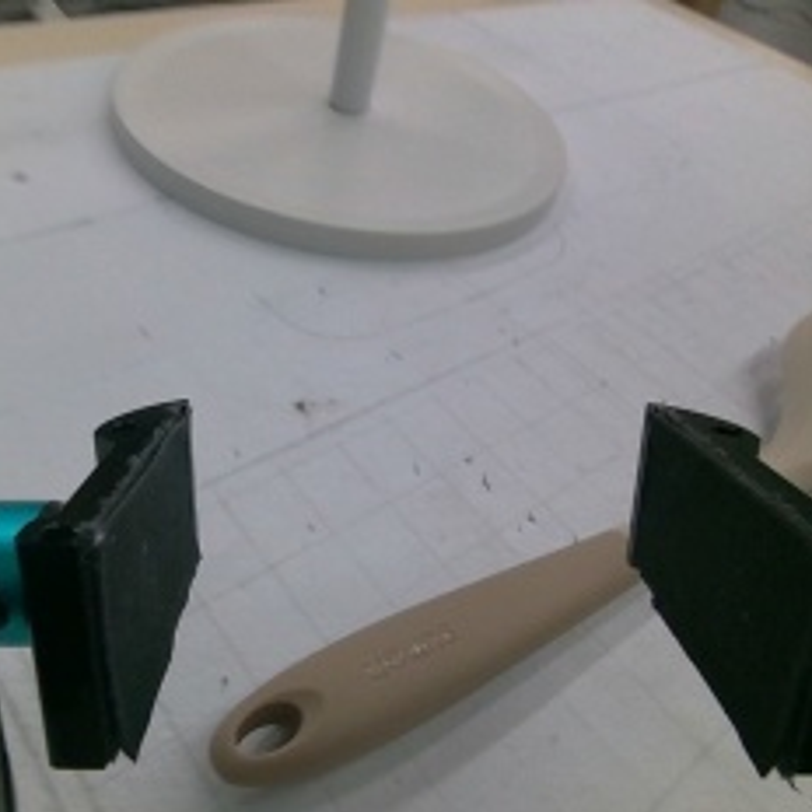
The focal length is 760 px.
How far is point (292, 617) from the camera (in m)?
0.184
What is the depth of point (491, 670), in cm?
17.5
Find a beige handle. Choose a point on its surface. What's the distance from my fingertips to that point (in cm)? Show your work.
Where the fingertips would meet: at (408, 470), depth ≈ 11.4 cm
Beige handle: at (344, 701), depth ≈ 15.6 cm
Forward = object depth - fingertip depth = 15.6 - 11.4 = 4.2 cm
Right of the fingertips ≈ -0.9 cm
Down from the fingertips ≈ 5.0 cm
Straight-line distance = sqrt(forward^2 + right^2 + down^2) = sqrt(4.2^2 + (-0.9)^2 + 5.0^2) = 6.6 cm
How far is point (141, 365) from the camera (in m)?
0.234
